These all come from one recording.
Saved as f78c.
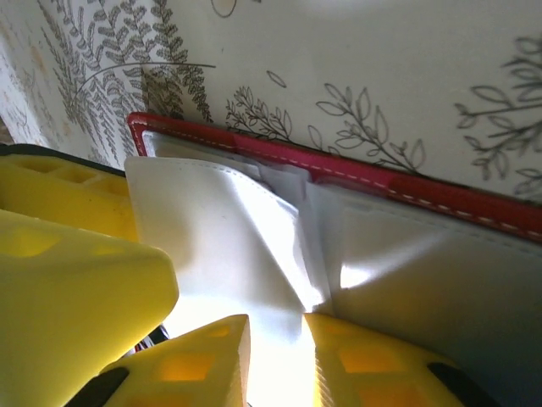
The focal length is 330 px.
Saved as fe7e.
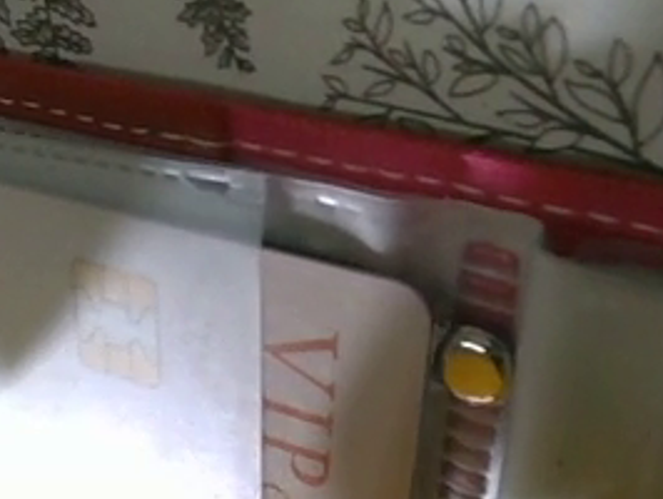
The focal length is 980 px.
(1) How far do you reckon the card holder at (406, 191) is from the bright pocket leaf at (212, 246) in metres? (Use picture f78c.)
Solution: 0.065 m
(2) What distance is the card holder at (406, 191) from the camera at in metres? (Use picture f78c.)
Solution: 0.058 m
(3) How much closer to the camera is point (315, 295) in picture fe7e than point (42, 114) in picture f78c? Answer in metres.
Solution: 0.172 m
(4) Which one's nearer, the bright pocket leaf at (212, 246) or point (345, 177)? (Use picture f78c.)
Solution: point (345, 177)
